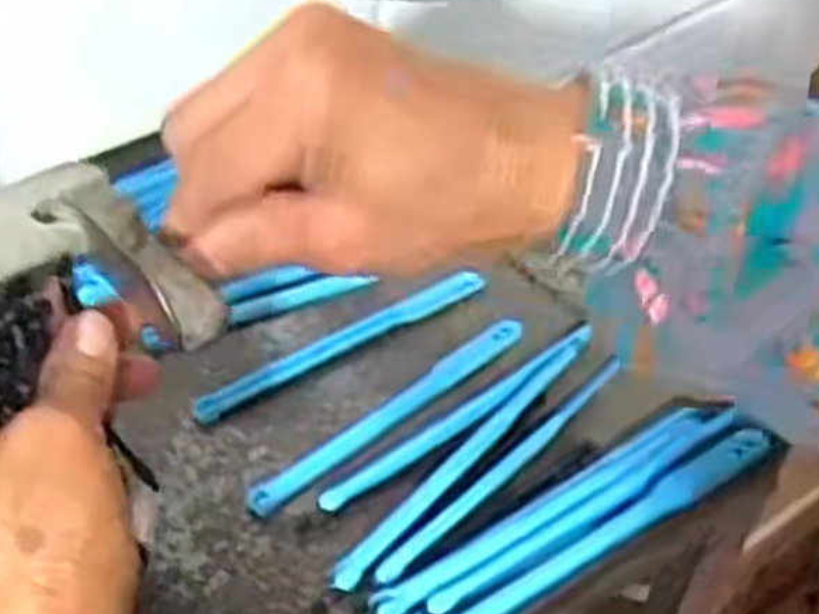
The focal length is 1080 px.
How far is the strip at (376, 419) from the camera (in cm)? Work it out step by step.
Edge pixels: (248, 510), (522, 324)
Actual size ≈ 13.0 cm
Size in pixels = √((522 - 248)² + (510 - 324)²) = 331 px
Distance = focal length · actual size / size in pixels = 1080 · 13.0 / 331 = 42.4 cm
